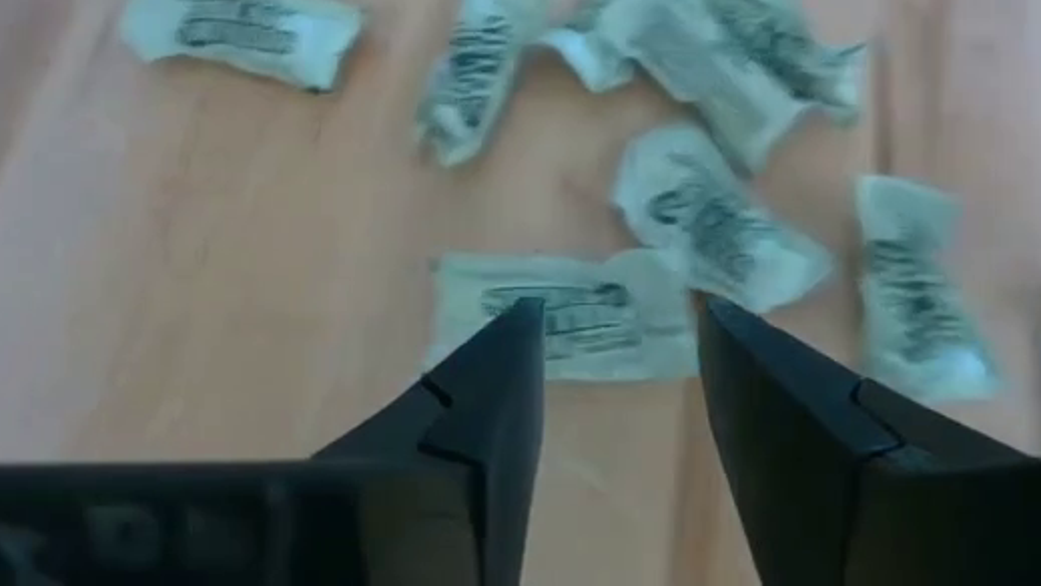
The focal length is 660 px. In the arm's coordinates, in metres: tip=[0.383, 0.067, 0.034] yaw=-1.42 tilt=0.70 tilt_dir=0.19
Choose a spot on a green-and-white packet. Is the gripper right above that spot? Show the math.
Green-and-white packet: at (620, 312)
Going straight down, the gripper lands at: (626, 363)
Error right in the image ~ -0.001 m
Error up in the image ~ 0.011 m
Image right, in the arm's axes = (cos(yaw), sin(yaw)) = (cos(-1.42), sin(-1.42)) = (0.150, -0.989)
Image up, in the arm's axes = (-sin(yaw), cos(yaw)) = (0.989, 0.150)
Move = error right * image right + error up * image up = -0.001 * (0.150, -0.989) + 0.011 * (0.989, 0.150) = (0.011, 0.003) m
Target = tip + move = (0.383, 0.067) + (0.011, 0.003) = (0.394, 0.070) m
Length of the move = sqrt(0.011**2 + 0.003**2) = 0.011 m
Lined up (within 0.02 m)? 0.011 < 0.02, so yes
